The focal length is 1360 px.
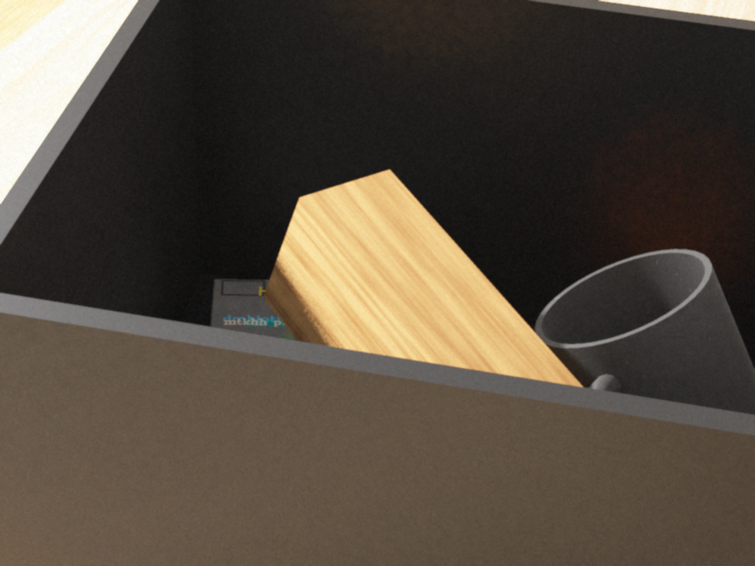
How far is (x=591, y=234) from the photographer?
778mm

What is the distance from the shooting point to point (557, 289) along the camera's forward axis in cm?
80.8

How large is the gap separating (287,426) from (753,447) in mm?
166

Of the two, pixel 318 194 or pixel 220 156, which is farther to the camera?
pixel 220 156

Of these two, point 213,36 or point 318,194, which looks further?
point 213,36

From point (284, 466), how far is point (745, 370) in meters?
0.212

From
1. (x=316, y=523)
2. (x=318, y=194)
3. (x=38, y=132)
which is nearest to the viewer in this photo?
(x=316, y=523)

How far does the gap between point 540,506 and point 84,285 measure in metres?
0.246

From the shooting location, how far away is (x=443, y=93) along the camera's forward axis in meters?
0.737

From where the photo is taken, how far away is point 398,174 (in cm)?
77.6

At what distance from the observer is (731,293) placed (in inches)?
30.97

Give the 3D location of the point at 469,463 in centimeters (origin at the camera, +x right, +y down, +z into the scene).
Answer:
(3.4, 6.6, 49.5)

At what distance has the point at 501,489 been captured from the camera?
1.643ft

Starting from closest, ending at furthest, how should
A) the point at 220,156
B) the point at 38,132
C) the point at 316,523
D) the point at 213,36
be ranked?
the point at 316,523 → the point at 213,36 → the point at 220,156 → the point at 38,132

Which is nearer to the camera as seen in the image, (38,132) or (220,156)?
(220,156)

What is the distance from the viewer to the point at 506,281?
81.1 cm

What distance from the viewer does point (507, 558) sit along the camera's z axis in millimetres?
525

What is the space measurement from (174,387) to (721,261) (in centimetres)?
39.0

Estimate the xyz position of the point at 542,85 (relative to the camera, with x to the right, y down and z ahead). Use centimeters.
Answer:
(8.8, -10.5, 72.3)

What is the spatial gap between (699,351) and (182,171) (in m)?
0.329

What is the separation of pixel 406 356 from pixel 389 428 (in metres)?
0.068

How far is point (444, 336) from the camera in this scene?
0.551 metres

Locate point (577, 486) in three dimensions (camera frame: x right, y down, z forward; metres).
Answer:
(0.073, 0.074, 0.492)
